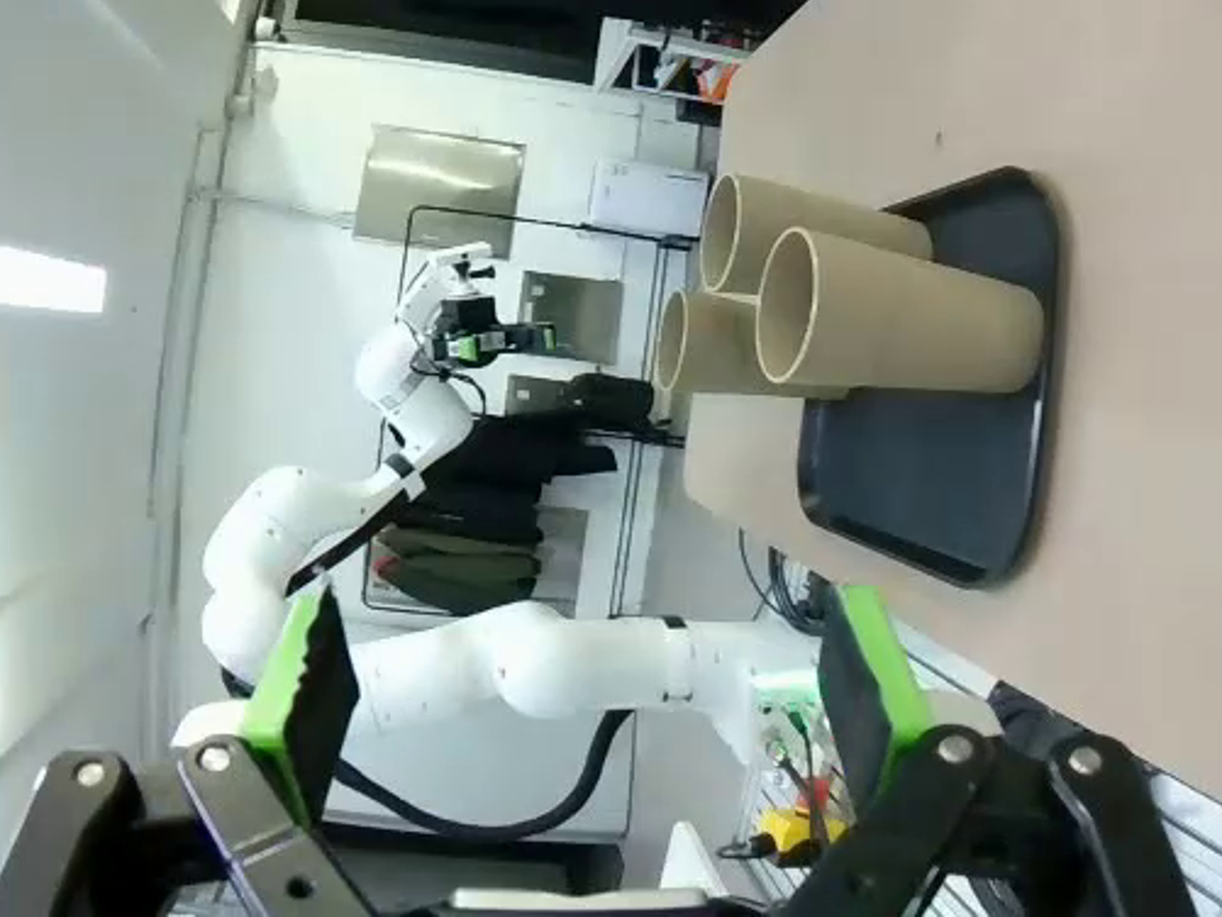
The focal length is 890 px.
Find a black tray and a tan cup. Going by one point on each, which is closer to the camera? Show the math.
Black tray: pixel (928, 479), depth ~ 58.1 cm
Tan cup: pixel (852, 313), depth ~ 43.9 cm
Depths: 43.9 < 58.1
Answer: tan cup
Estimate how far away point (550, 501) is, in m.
4.403
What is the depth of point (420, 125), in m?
4.497
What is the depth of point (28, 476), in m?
2.593
